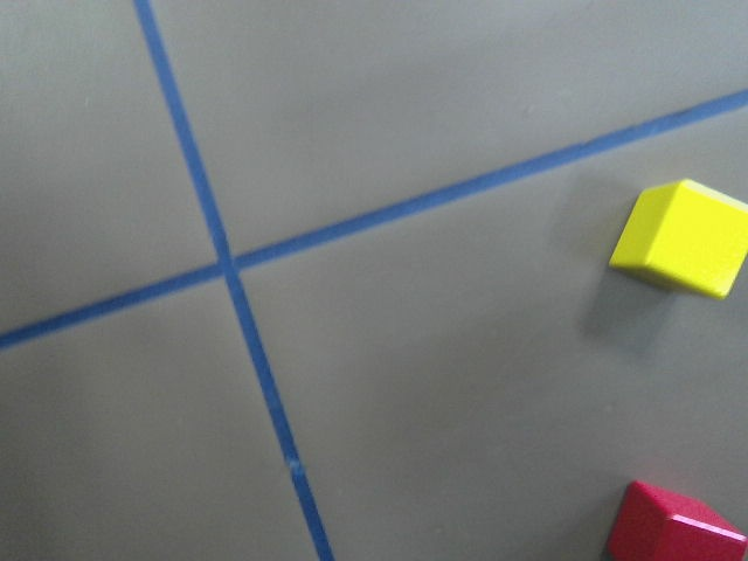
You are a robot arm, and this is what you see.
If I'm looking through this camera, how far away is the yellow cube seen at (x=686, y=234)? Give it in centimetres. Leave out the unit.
30.4
